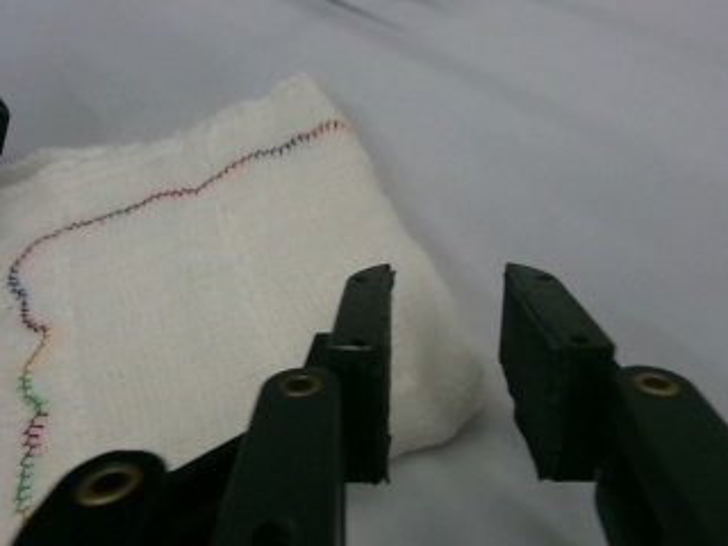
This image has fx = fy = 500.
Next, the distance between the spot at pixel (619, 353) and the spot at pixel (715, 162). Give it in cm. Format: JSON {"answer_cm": 7.9}
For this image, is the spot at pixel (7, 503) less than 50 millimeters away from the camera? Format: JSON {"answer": false}
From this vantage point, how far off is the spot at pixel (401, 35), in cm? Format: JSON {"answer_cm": 21.7}
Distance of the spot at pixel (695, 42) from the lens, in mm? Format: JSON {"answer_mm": 183}
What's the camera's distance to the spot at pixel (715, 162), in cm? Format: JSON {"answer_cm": 15.2}
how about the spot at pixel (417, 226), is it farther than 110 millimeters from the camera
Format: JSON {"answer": true}
